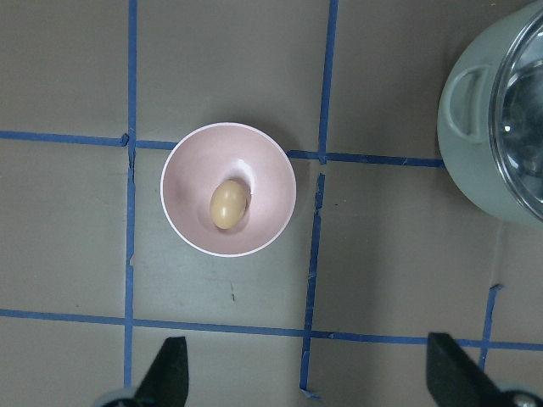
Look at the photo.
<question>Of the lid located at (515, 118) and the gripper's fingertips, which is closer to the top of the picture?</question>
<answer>the lid located at (515, 118)</answer>
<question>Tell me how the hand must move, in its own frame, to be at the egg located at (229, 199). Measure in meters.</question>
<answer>left: 0.065; up: 0.031; forward: 0.309</answer>
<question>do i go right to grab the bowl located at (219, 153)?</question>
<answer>no</answer>
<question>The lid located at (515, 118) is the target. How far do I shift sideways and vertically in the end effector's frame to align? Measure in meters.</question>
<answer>right: 0.263; up: 0.125</answer>
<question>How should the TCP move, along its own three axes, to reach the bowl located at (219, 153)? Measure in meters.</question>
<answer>left: 0.080; up: 0.087; forward: 0.334</answer>
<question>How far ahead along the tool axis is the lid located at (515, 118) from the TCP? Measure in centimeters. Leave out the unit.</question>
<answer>30.0</answer>
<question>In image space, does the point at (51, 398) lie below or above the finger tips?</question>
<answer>below</answer>
